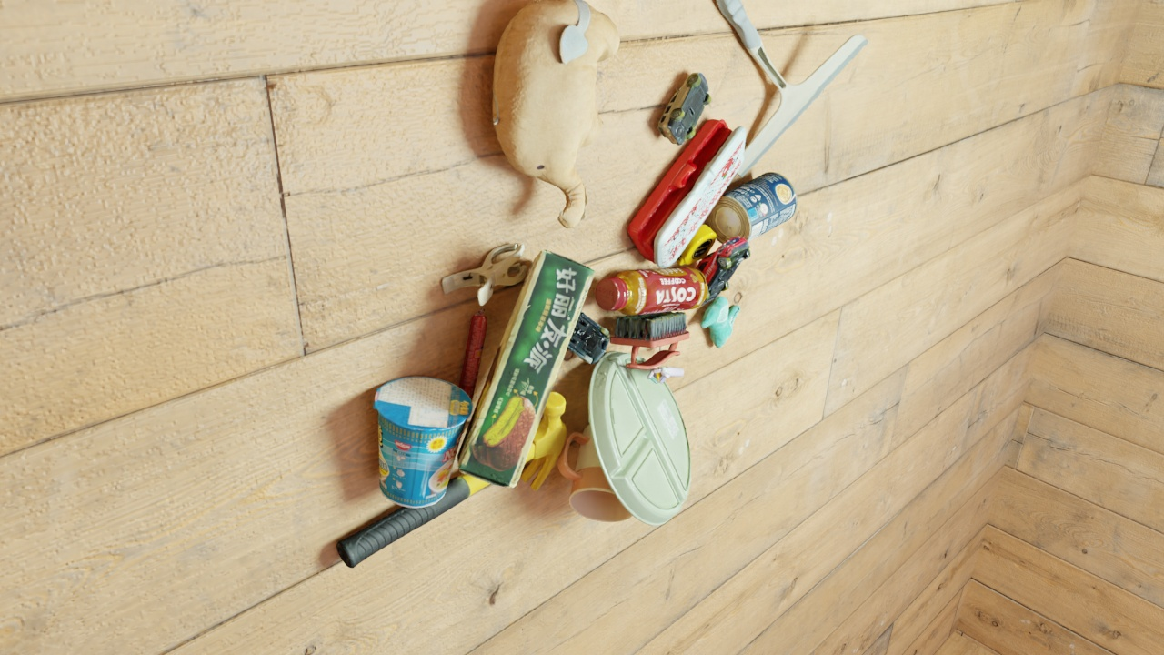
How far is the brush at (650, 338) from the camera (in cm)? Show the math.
Edges: (610, 338), (687, 338)
Actual span across the view ≈ 10.1 cm
Span in pixels = 687 - 610 = 77 px
Focal length ≈ 830 px
Distance from the camera = focal length · actual span / span in pixels = 830 · 10.1 / 77 = 108.9 cm
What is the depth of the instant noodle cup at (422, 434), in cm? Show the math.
Edges: (422, 376), (422, 507)
Actual span across the view ≈ 13.5 cm
Span in pixels = 507 - 376 = 131 px
Distance from the camera = focal length · actual span / span in pixels = 830 · 13.5 / 131 = 85.5 cm
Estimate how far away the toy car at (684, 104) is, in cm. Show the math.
Edges: (702, 74), (670, 141)
Actual span across the view ≈ 9.0 cm
Span in pixels = √((702 - 670)² + (141 - 74)²) = 74 px
Distance from the camera = focal length · actual span / span in pixels = 830 · 9.0 / 74 = 100.9 cm
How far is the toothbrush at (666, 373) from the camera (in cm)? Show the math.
Edges: (648, 377), (684, 369)
Actual span across the view ≈ 5.0 cm
Span in pixels = √((684 - 648)² + (377 - 369)²) = 37 px
Distance from the camera = focal length · actual span / span in pixels = 830 · 5.0 / 37 = 112.2 cm
